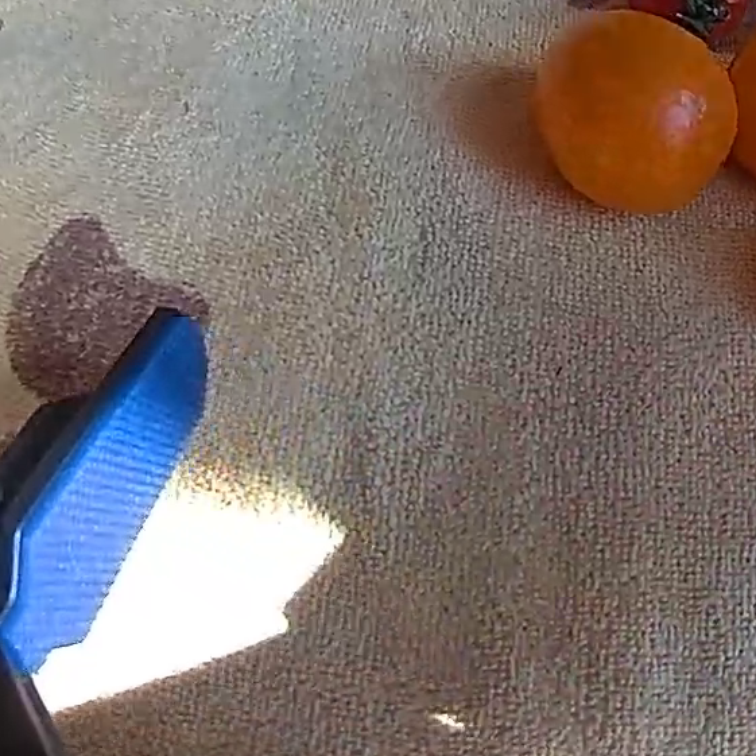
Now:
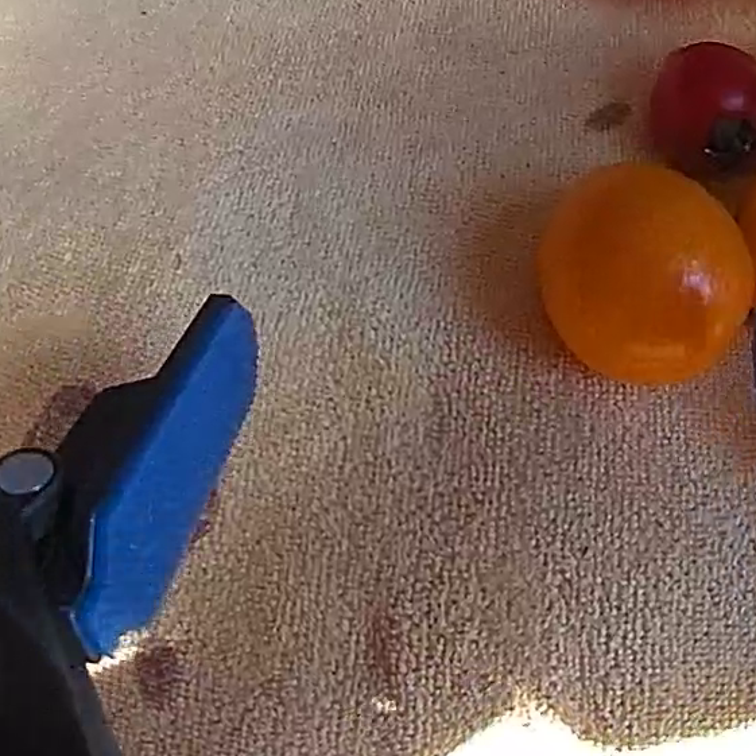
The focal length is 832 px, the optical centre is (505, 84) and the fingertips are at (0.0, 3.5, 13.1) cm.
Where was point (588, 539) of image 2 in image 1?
[562, 361]
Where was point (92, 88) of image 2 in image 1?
out of view
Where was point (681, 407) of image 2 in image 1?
[655, 243]
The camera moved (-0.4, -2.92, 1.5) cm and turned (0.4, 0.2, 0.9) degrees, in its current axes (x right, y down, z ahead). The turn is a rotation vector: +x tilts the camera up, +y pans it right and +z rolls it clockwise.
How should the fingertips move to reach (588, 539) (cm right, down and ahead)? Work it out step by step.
Match in image 1: (562, 361)
Lens distortion: too large to triangulate
Depth ≈ 13.1 cm
Right of the camera ≈ 1.5 cm
Down from the camera ≈ 8.1 cm
From the fingertips = (right, down, depth) − fingertips = (1.5, 8.1, 13.1) − (0.0, 3.5, 13.1) = (1.5, 4.6, 0.0) cm
If I closed now, would that point be between the fingertips? no
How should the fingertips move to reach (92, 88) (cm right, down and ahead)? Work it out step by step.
Match in image 1: out of view, so can't triangulate
Depth ≈ 19.3 cm
Right of the camera ≈ -10.5 cm
Down from the camera ≈ 0.1 cm
From the fingertips = (right, down, depth) − fingertips = (-10.5, 0.1, 19.3) − (0.0, 3.5, 13.1) = (-10.5, -3.4, 6.2) cm
If I closed now, would that point be between the fingertips? no
